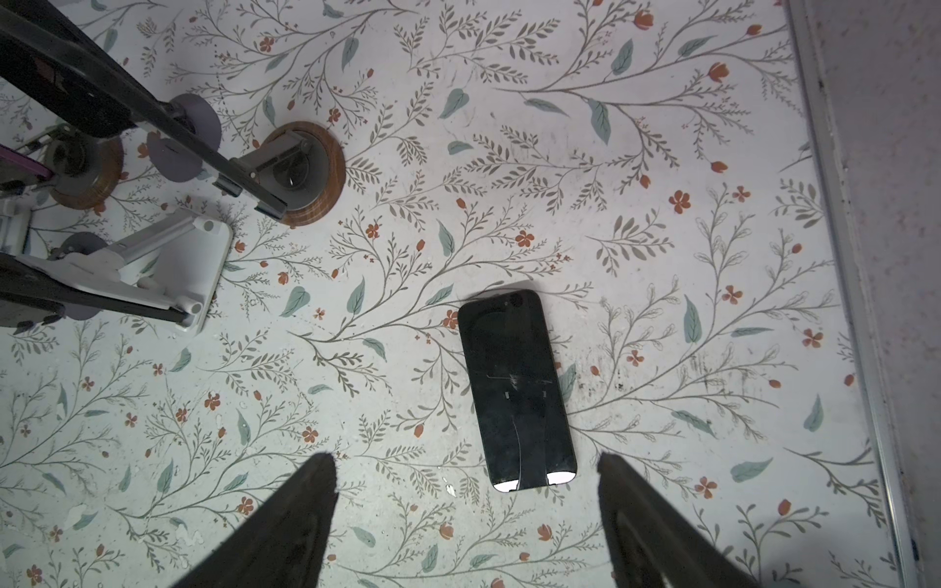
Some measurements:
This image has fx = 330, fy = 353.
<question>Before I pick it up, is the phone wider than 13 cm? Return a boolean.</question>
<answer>False</answer>
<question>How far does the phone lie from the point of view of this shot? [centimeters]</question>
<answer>27.1 cm.</answer>
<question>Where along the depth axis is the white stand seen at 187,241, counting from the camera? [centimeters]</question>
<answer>31.7 cm.</answer>
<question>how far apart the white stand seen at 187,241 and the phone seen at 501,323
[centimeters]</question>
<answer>31.0 cm.</answer>
